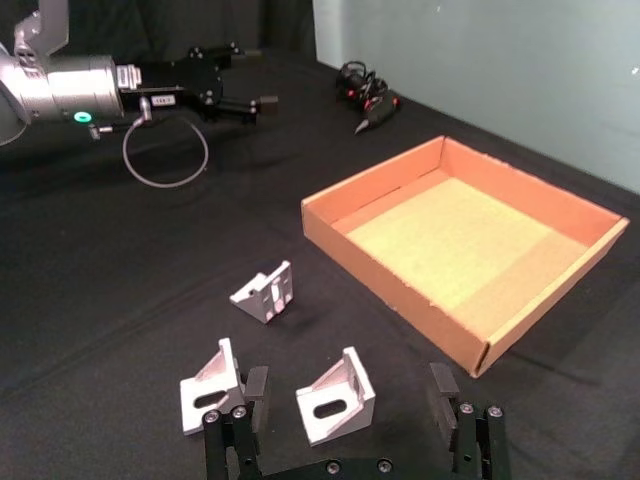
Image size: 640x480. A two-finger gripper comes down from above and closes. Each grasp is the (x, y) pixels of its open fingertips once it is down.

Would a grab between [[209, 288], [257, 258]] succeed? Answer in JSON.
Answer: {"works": false, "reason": "misses"}

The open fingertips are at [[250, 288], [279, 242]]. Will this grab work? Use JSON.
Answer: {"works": false, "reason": "finger_hits_object"}

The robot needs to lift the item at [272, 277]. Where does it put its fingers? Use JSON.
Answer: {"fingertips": [[231, 327], [301, 270]]}

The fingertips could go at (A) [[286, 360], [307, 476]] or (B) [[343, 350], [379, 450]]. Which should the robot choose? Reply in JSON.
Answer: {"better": "B", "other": "slips"}

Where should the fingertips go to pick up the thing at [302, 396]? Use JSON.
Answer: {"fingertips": [[335, 348], [366, 461]]}

